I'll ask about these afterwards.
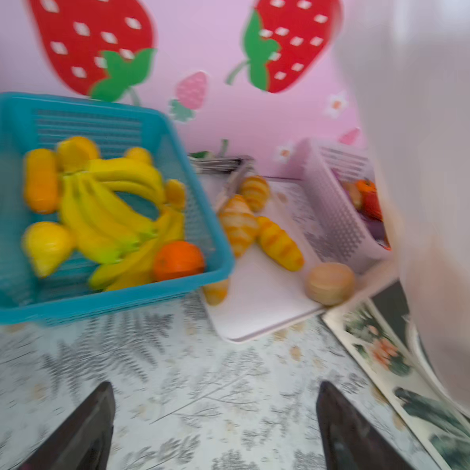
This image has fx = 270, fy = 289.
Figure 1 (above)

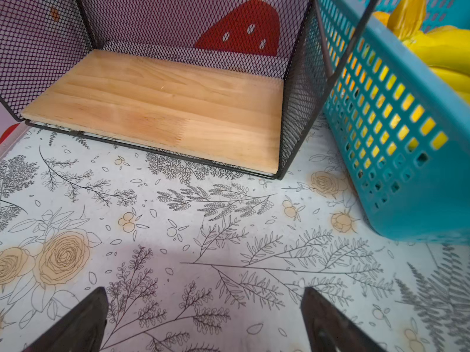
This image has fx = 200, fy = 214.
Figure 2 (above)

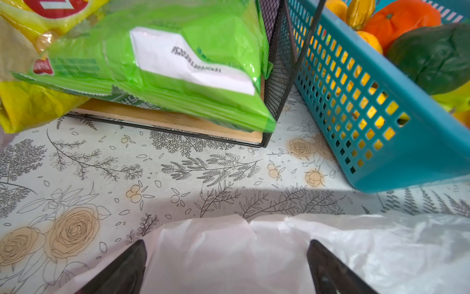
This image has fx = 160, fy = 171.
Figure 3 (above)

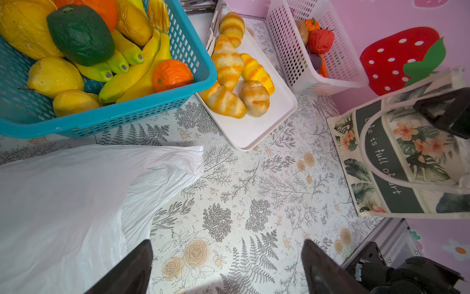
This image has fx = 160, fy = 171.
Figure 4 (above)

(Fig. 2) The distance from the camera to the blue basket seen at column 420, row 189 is 12 cm.
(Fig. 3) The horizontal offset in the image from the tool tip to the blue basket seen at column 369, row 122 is 12 cm to the right.
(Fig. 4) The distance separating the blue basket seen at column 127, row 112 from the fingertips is 19 cm.
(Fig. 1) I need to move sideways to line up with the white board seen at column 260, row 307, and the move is 7 cm to the right.
